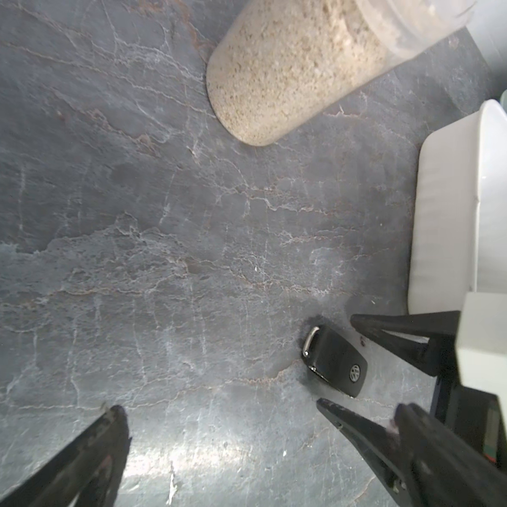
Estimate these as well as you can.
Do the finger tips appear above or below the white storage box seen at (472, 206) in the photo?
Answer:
below
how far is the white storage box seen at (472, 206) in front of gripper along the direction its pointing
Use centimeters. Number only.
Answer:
19
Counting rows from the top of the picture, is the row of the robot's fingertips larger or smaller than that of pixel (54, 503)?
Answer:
smaller
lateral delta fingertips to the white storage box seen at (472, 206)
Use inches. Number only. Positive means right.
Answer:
8
